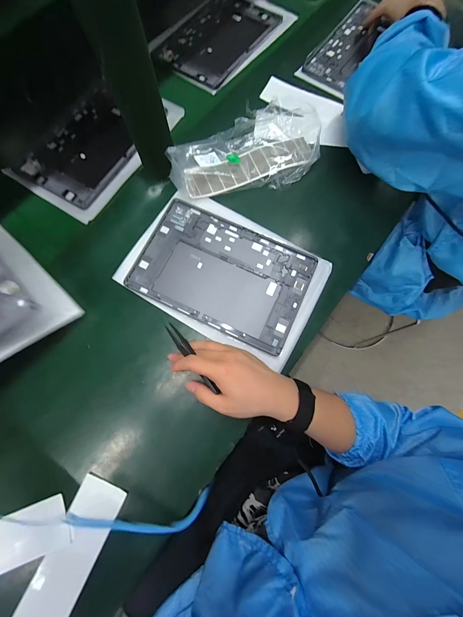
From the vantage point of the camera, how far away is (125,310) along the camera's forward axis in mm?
392

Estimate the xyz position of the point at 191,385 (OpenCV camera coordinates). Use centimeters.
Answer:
(-5.2, 9.8, 32.7)

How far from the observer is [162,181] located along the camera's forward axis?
43.3 centimetres

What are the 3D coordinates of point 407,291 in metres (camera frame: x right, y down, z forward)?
(0.399, -0.038, 0.576)

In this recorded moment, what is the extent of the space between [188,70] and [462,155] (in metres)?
0.517

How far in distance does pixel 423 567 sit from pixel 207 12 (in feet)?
3.103

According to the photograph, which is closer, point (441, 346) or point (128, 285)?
point (128, 285)

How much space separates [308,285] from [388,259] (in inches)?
10.79

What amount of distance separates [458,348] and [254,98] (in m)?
1.156

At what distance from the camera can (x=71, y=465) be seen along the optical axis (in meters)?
0.337

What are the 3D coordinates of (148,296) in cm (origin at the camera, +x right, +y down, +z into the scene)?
(-12.6, -1.8, 38.4)

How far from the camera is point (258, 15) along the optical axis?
56.6cm

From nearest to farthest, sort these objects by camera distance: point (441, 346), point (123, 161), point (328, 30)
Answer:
point (123, 161), point (328, 30), point (441, 346)

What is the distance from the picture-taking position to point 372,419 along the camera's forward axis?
1.071ft

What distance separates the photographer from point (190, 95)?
49.5 centimetres

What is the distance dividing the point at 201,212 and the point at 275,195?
0.441 ft

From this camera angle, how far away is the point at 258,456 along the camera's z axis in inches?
20.22

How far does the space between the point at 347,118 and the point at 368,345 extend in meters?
0.910

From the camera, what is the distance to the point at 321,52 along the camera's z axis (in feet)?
1.715

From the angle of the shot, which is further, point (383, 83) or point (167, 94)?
point (167, 94)

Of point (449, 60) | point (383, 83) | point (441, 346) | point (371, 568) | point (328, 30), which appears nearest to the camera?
point (371, 568)

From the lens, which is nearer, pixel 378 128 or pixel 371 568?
pixel 371 568

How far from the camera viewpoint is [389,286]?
58.5 centimetres
